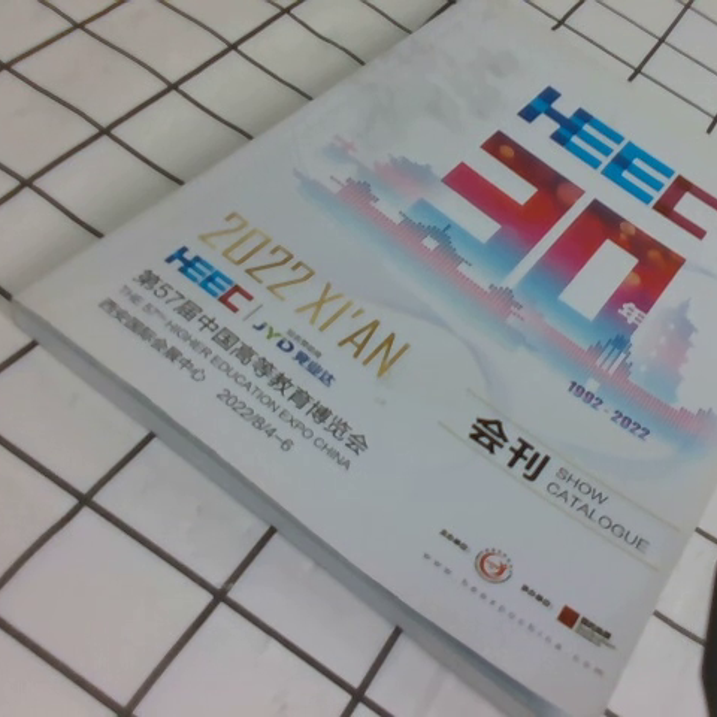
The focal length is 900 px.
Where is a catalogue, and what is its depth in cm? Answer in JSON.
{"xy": [435, 344], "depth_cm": 31.5}
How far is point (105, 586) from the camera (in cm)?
25.4
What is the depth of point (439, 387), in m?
0.306
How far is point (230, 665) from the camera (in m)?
0.252
